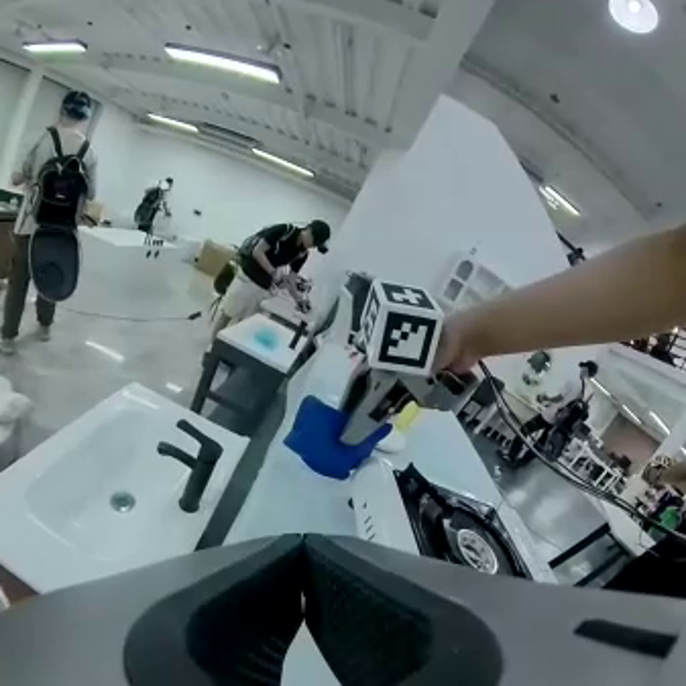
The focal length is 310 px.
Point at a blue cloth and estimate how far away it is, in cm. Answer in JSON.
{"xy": [314, 434], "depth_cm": 40.6}
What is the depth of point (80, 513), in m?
0.55
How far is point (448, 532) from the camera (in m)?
0.32
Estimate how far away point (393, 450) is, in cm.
61.7
